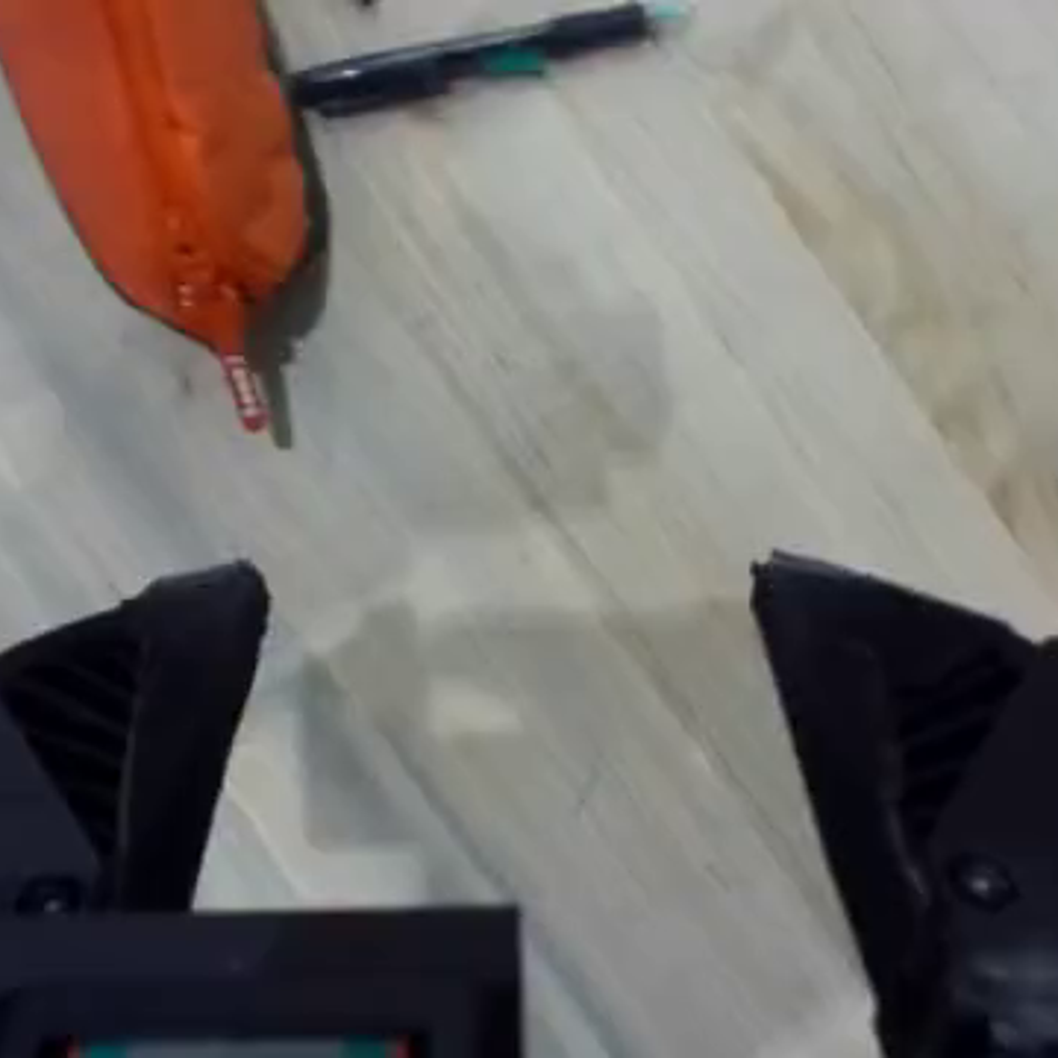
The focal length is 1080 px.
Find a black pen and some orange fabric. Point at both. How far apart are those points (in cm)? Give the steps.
Black pen: pixel (404, 74), depth ≈ 37.7 cm
Orange fabric: pixel (142, 77), depth ≈ 29.6 cm
Difference in the image plane ≈ 7.3 cm
Depth difference = 37.7 - 29.6 = 8.1 cm
Total distance = √(difference in the image plane² + depth difference²) = √(7.3² + 8.1²) = 10.9 cm
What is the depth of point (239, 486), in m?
0.379
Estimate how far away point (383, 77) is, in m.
0.376
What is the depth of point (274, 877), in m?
0.377
